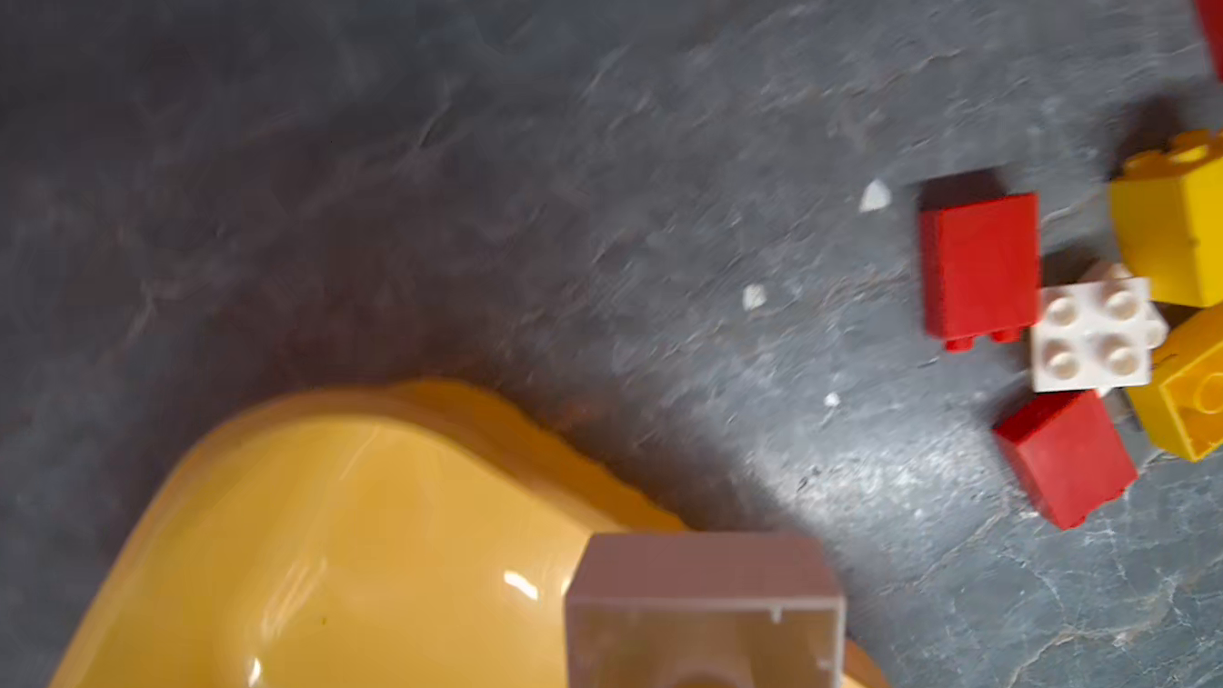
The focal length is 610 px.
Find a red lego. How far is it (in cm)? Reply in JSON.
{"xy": [1061, 443], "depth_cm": 20.8}
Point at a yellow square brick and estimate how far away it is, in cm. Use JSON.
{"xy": [1207, 200], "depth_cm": 17.5}
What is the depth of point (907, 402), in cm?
21.6
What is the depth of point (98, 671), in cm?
14.5
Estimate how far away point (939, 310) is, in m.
0.196
